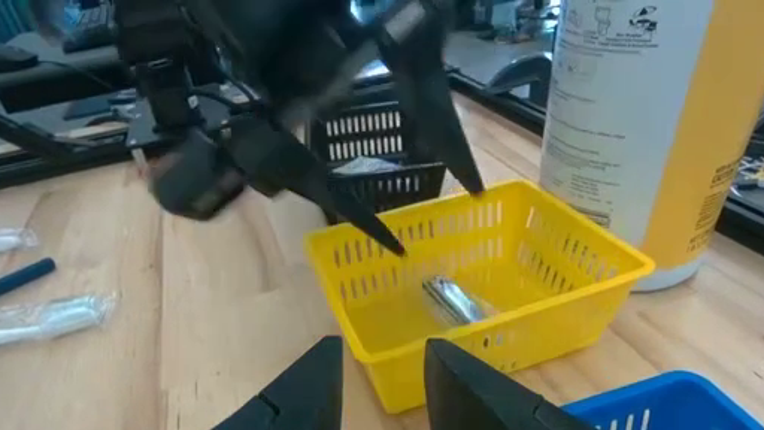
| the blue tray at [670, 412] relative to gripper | right 4.4 inches; down 2.3 inches; forward 2.2 inches |
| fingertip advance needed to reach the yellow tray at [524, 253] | 8.2 inches |
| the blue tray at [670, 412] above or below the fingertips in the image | below |
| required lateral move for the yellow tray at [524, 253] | right |
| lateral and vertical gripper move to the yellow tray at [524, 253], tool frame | right 4.2 inches; down 1.8 inches |
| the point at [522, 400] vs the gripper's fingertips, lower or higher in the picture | lower |
